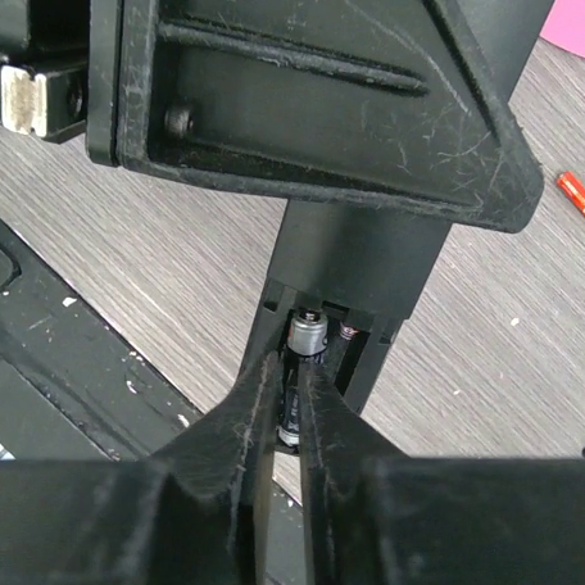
side-to-side offset of the orange-red battery from fingertips
I need it in centimeters.
Right 18.4 cm

Along the approach axis, how far is the orange-red battery ahead of the jaws, in centimeters?
Approx. 21.4 cm

